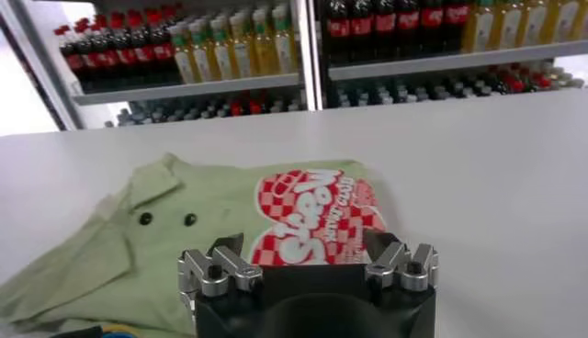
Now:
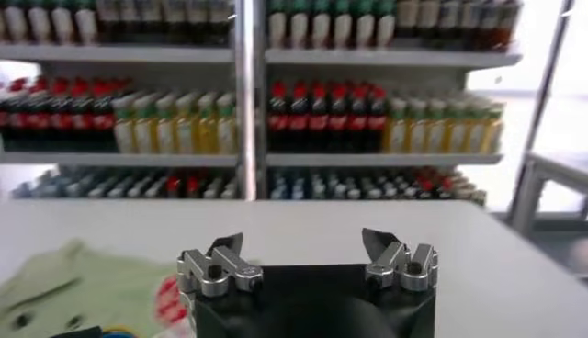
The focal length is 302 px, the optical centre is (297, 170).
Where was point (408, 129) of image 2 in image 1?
[498, 18]
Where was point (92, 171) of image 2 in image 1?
[160, 105]
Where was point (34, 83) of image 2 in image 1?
[94, 21]
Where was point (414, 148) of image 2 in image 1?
[504, 41]
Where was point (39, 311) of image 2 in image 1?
[156, 211]
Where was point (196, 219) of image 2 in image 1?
[275, 129]
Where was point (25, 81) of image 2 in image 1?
[86, 20]
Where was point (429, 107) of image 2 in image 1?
out of view
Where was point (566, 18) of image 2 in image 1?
out of view
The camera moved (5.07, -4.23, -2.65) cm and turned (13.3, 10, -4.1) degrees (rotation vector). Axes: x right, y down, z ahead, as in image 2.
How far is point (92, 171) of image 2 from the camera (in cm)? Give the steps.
In image 1: (160, 105)
Lens distortion: small
With the camera's turn undone = (160, 105) rotated by (-13.3, -10, 4.1) degrees = (98, 161)
Disparity in y = 161 - 171 = -10 px
Pixels from centre = 161 - 170 = -9 px
Depth = (focal length * move down - pixels from centre * move ahead) / disparity = (302 * (-4.23) - (-9) * (-2.65)) / (-10) = (-1277.46 - 23.85) / (-10) = -1301.31 / (-10) = 130.1 cm
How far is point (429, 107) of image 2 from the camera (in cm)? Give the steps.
In image 1: out of view, so can't triangulate
Depth by eye: about 108.1 cm
